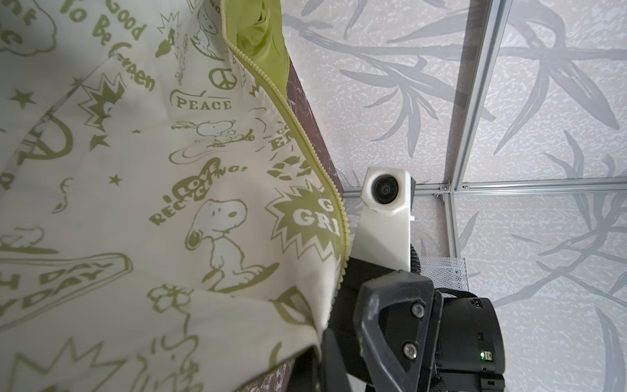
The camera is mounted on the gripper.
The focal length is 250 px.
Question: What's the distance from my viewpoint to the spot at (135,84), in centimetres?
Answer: ~16.6 centimetres

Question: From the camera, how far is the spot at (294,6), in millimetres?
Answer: ~492 millimetres

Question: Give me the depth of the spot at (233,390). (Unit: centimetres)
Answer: ~7.5 centimetres

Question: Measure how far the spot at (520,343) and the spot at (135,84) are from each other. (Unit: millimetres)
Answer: ~898 millimetres

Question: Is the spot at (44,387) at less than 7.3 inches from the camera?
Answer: yes

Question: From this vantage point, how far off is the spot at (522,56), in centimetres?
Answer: ~49.4 centimetres

